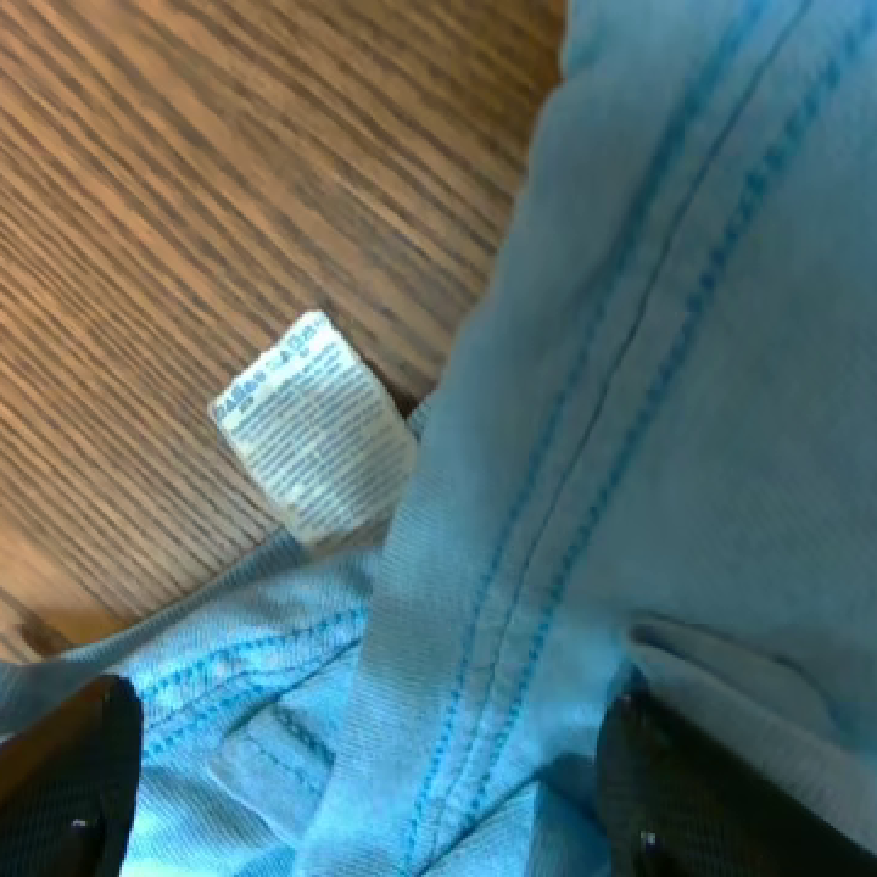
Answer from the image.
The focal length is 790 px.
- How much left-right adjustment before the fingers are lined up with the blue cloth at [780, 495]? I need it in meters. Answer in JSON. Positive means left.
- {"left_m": -0.050}
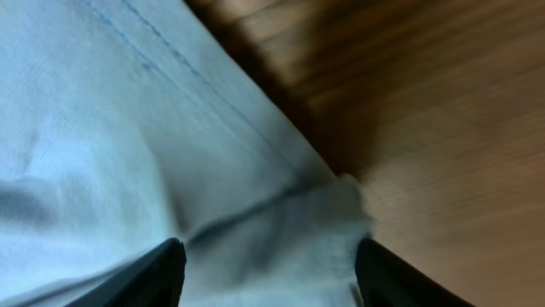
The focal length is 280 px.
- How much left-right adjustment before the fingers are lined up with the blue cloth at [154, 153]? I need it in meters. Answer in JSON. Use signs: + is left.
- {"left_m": 0.042}
